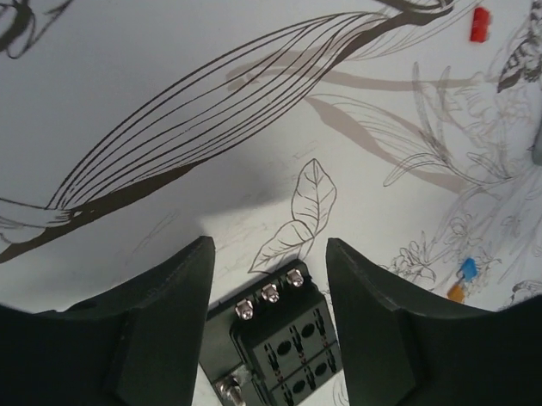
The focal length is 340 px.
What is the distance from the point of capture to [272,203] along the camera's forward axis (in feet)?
0.548

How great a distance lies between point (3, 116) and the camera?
0.109 meters

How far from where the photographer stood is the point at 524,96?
0.842 ft

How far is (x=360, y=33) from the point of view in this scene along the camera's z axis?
16.9cm

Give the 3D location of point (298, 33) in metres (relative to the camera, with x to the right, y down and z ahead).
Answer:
(0.013, -0.077, 0.152)

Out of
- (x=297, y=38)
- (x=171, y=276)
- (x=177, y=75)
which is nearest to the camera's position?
(x=171, y=276)

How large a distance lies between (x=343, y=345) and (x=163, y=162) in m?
0.098

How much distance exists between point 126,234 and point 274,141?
0.251 ft

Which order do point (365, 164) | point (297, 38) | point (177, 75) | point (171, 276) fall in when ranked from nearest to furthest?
point (171, 276) < point (177, 75) < point (297, 38) < point (365, 164)

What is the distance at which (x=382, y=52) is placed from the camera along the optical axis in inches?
7.02

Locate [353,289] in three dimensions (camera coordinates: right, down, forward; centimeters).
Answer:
(2.5, 2.6, 10.2)

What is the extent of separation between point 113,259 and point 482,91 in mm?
250

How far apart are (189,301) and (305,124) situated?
0.101 metres

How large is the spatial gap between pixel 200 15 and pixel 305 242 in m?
0.118

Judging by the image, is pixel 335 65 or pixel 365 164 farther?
pixel 365 164

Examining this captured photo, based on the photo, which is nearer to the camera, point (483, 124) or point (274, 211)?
point (274, 211)

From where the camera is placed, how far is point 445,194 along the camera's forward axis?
9.30 inches

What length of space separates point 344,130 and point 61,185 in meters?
0.132

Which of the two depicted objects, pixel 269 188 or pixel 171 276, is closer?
pixel 171 276

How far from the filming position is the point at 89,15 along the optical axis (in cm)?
11.3

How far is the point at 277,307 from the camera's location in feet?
0.558

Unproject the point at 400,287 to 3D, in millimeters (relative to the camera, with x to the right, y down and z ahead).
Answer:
(34, 22, 87)

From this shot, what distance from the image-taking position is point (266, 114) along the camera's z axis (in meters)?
0.154
